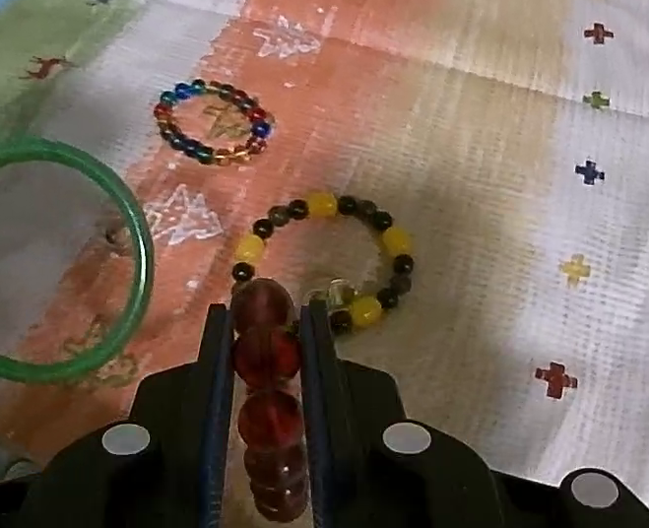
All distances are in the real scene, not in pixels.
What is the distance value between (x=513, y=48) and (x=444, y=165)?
10.6 centimetres

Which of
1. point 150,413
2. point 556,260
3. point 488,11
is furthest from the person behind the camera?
point 488,11

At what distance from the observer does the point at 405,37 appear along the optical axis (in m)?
0.350

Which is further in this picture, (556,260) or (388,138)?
(388,138)

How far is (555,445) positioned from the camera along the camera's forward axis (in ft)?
0.759

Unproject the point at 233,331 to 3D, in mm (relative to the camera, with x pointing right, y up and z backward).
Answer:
(-18, -13, -118)

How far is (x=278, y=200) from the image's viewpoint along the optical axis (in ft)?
0.971

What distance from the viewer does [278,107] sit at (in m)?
0.326

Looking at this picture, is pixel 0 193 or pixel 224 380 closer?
pixel 224 380

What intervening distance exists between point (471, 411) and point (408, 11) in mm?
252

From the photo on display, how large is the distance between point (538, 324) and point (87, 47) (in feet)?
1.037

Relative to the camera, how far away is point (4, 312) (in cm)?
26.6

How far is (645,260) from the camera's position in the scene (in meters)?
0.270

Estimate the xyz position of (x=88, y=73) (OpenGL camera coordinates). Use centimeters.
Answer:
(-14.7, 11.7, -34.3)

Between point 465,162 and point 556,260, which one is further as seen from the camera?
point 465,162

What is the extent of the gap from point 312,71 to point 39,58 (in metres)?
0.185

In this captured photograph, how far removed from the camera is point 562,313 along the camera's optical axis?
26.3 cm

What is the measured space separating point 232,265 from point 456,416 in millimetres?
122

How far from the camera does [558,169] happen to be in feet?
0.981

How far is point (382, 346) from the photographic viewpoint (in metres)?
0.259

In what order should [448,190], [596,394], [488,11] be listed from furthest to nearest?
[488,11] > [448,190] > [596,394]

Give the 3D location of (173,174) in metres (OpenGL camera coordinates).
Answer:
(-0.078, 0.046, -0.305)

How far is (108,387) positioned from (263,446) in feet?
0.505
